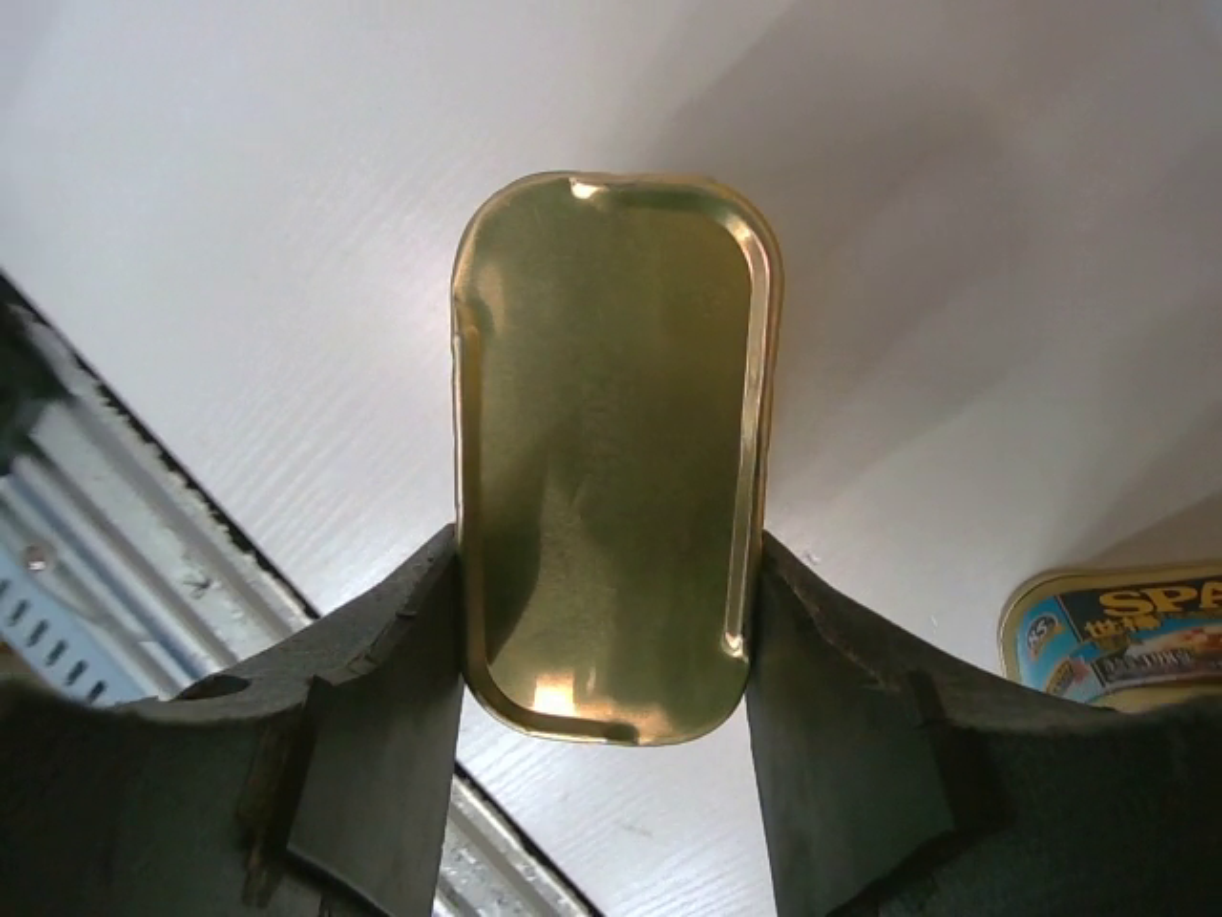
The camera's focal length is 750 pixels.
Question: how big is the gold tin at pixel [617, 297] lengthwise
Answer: 9.2 cm

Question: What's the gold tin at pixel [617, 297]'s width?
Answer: 4.8 cm

